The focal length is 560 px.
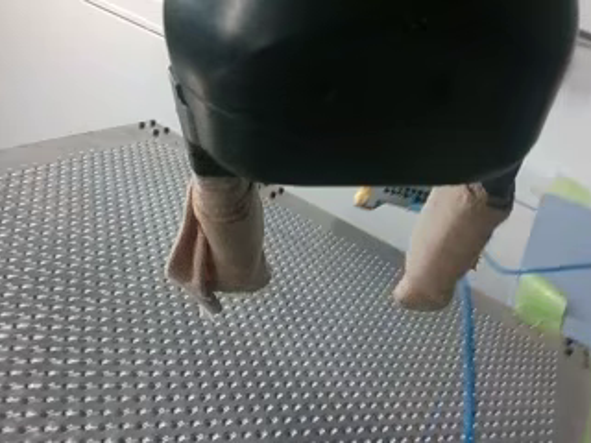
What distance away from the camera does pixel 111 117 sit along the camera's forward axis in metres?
1.61

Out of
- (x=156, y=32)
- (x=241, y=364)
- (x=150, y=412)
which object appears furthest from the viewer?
(x=156, y=32)

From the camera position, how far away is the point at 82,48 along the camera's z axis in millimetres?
1587

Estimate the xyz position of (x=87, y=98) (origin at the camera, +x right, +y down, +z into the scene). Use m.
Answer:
(-0.592, -0.349, 1.630)

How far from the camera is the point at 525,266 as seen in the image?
0.96 meters

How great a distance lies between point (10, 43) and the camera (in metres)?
1.72

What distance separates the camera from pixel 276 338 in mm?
598

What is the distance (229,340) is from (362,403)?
0.487 ft

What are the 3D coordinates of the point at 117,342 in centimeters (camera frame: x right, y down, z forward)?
(-16.6, 11.3, 52.3)

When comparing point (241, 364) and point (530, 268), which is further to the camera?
point (530, 268)

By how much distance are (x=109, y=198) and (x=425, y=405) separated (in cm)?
46.7

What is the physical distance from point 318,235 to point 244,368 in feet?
1.10

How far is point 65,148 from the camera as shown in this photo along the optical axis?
2.696 feet

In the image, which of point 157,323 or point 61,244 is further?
point 61,244

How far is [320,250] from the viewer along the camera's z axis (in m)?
0.81

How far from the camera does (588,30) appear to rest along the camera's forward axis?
1254 mm

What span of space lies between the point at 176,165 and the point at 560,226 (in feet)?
2.46

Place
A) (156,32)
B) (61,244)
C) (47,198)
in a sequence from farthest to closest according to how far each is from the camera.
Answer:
(156,32) → (47,198) → (61,244)

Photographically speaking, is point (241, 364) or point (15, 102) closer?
point (241, 364)

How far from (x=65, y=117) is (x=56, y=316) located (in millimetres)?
1318

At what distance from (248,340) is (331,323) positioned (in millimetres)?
116

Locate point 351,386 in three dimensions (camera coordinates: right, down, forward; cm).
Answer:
(5.8, 17.0, 57.0)

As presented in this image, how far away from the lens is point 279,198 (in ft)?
3.00
